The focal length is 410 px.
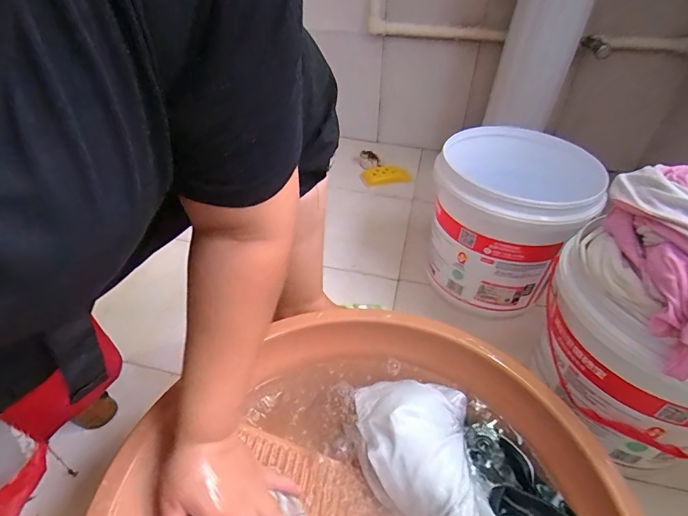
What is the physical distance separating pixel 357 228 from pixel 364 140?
0.43 meters

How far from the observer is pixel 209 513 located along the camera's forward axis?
0.35 metres

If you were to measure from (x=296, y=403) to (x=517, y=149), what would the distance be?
2.036ft

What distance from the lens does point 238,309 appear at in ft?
1.14

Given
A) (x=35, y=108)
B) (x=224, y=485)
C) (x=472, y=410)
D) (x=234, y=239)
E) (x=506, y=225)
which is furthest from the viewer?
(x=506, y=225)

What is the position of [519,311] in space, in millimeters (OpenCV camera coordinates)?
(325, 99, 769)

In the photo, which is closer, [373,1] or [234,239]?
[234,239]

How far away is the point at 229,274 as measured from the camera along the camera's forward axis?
13.45 inches

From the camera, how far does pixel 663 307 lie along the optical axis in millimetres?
392

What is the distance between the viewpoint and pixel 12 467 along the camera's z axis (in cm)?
43.9

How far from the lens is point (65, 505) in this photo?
510 millimetres

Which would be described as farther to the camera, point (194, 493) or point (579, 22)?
point (579, 22)

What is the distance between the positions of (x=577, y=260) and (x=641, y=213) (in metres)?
0.09

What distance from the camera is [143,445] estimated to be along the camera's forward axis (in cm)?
40.5

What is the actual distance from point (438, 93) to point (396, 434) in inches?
39.28

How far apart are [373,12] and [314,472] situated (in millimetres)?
1089

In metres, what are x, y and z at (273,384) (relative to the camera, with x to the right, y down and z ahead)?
(-0.088, 0.159, 0.519)

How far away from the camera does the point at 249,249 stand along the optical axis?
335 millimetres

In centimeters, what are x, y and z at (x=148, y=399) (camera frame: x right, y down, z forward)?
(-29.6, 21.4, 62.6)

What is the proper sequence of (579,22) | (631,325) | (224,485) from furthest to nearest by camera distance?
(579,22), (631,325), (224,485)

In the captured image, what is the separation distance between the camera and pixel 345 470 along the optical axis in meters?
0.47

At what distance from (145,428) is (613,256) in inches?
20.40

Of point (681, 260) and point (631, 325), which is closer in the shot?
point (681, 260)
